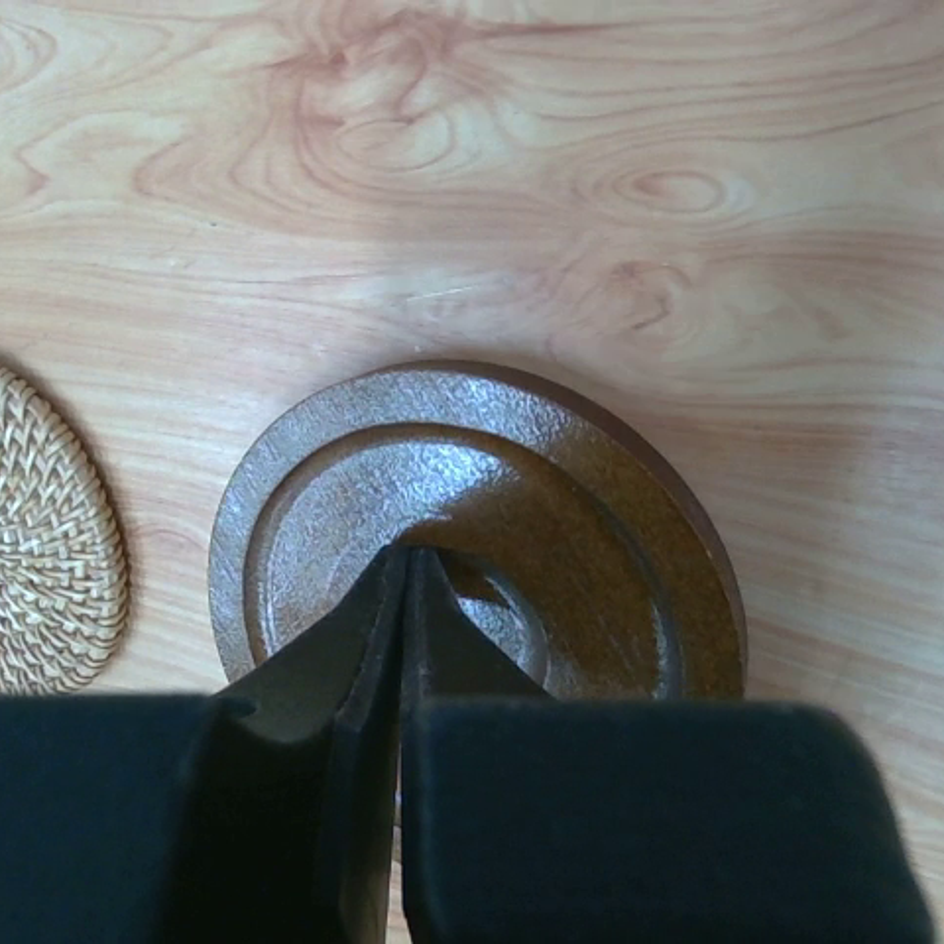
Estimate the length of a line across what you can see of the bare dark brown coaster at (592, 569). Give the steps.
True span ≈ 9.6 cm
Edges: (219, 512), (717, 541)
Apparent span = √((717 - 219)² + (541 - 512)²) = 499 px
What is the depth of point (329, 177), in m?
0.140
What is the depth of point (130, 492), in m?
0.182
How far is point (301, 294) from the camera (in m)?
0.149
